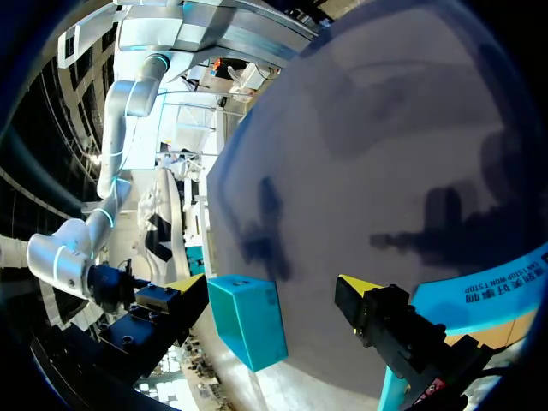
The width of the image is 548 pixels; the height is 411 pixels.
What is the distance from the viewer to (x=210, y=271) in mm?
1510

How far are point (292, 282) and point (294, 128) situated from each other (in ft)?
1.364

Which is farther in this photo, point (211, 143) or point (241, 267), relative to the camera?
point (211, 143)

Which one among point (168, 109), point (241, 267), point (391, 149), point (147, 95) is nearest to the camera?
point (391, 149)

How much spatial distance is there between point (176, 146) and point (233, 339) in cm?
421.4

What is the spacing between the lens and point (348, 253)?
0.326 m

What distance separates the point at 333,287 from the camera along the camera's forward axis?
1.154ft

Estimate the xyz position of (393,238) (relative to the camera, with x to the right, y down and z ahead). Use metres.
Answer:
(0.201, 0.047, 0.250)

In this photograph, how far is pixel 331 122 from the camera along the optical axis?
344 millimetres

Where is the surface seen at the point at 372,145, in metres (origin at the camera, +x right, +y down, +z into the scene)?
(0.179, -0.116, 0.275)

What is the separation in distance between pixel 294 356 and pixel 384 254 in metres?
0.464

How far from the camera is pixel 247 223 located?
666mm

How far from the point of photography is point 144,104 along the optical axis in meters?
0.381

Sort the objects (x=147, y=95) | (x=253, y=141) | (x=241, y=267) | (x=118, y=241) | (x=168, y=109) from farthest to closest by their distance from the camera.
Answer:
(x=118, y=241)
(x=168, y=109)
(x=241, y=267)
(x=253, y=141)
(x=147, y=95)

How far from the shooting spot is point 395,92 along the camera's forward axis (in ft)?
0.703

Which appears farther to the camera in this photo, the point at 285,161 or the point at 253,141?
the point at 253,141

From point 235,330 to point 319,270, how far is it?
639 mm

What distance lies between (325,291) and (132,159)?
2.243m

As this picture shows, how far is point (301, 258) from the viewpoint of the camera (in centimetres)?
43.5

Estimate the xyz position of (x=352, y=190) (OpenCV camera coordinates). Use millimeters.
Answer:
(151, -36, 318)

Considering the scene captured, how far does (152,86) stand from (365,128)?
610mm

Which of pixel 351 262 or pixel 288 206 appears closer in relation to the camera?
pixel 351 262

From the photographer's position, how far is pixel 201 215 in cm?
155.9
